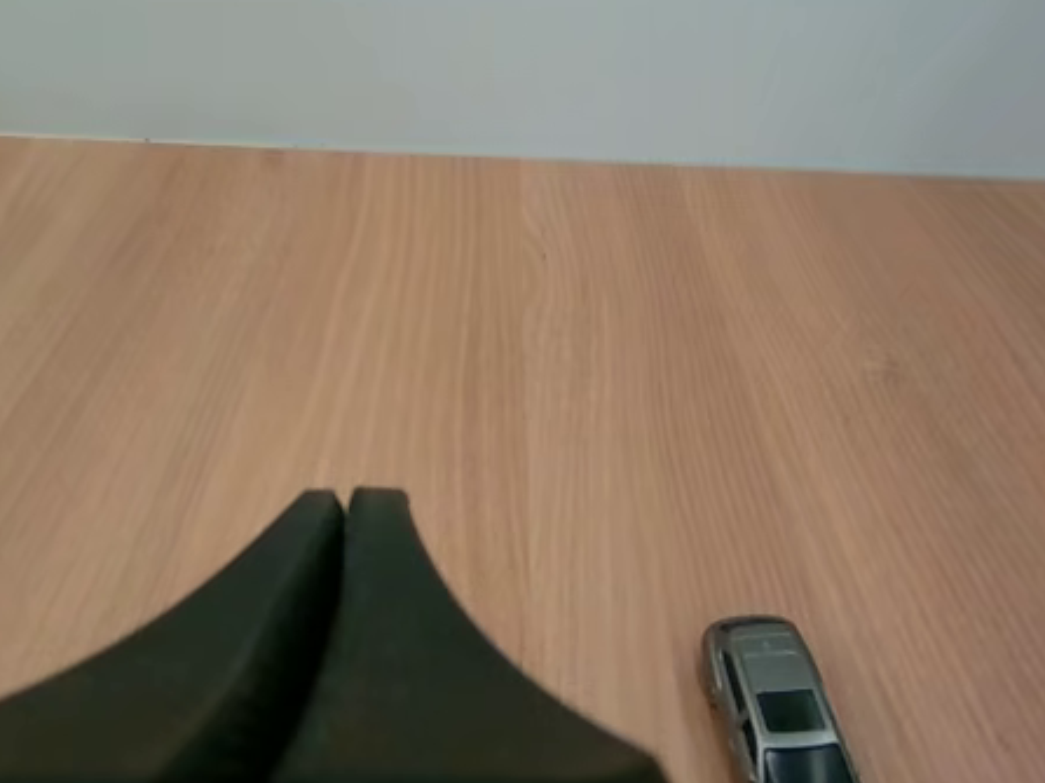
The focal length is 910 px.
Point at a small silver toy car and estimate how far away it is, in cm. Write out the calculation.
Position in the image: (776, 739)
Endpoints: (734, 745), (833, 715)
Size in the image = sqrt((833 - 734)^2 + (745 - 715)^2) = 103 px
Physical size ≈ 2.4 cm
Depth = focal length * physical size / size in the image = 910 * 2.4 / 103 = 21.2 cm
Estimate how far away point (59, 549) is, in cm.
27.0
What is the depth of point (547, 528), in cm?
28.2
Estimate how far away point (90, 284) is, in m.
0.380
